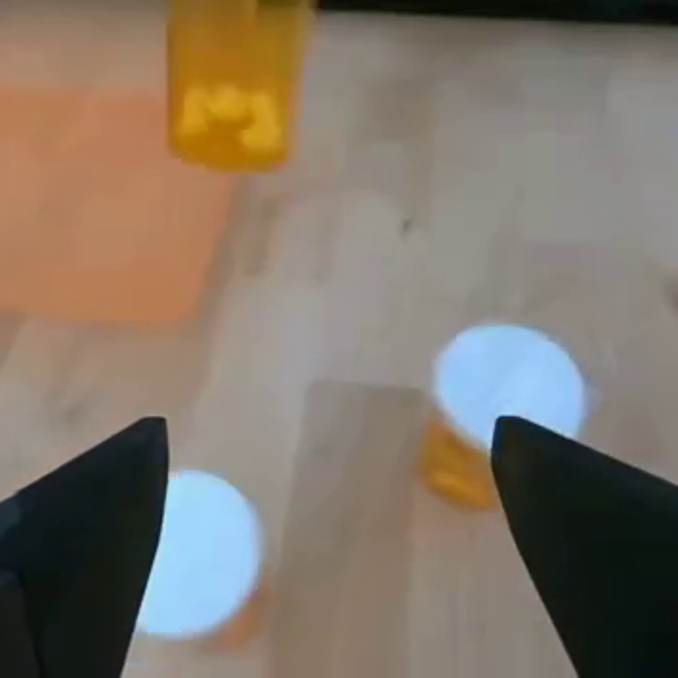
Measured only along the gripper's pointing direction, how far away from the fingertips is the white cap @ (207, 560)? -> Roughly 4 centimetres
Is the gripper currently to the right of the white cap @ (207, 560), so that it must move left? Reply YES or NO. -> YES
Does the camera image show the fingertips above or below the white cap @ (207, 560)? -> Above
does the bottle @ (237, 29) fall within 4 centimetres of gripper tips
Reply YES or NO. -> NO
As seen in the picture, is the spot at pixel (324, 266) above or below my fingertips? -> Above
